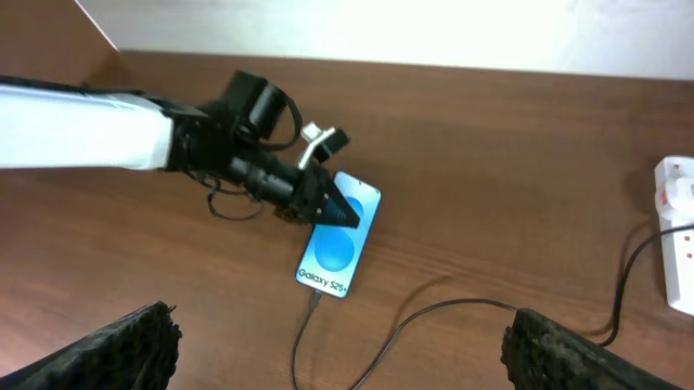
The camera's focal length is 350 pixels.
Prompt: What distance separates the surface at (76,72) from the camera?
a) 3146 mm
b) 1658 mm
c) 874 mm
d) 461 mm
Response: c

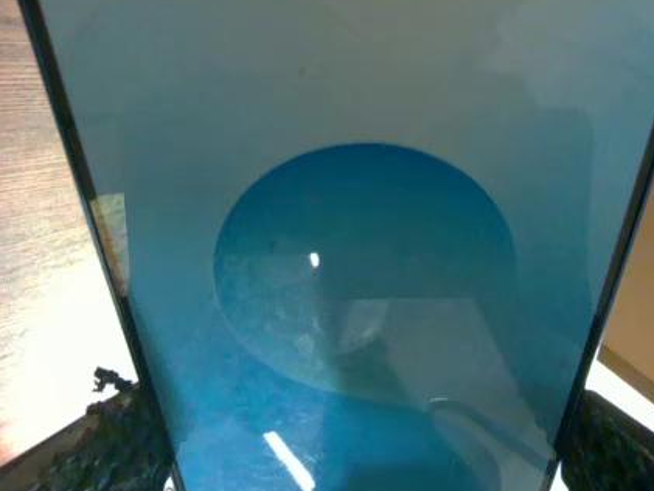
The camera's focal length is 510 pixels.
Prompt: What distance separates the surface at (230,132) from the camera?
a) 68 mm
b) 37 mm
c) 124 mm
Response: a

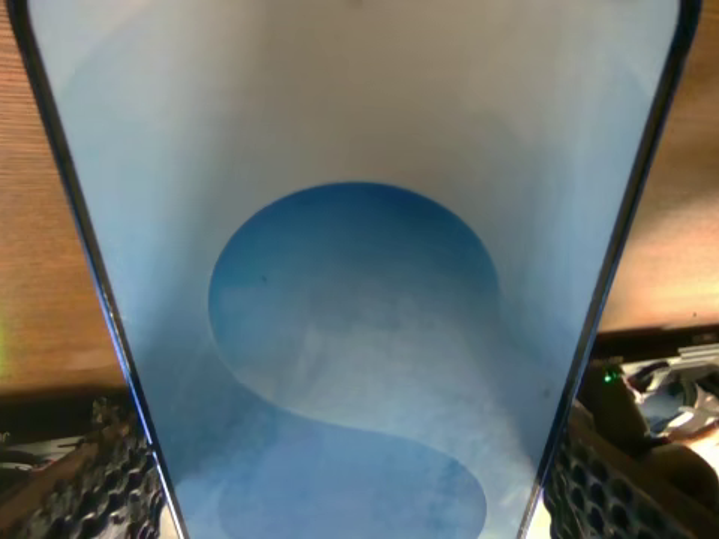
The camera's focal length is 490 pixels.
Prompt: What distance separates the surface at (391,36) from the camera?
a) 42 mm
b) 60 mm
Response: b

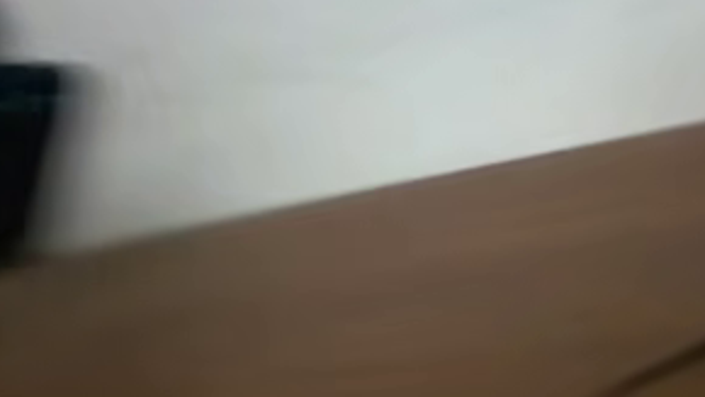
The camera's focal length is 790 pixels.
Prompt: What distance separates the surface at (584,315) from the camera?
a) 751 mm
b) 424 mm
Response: b

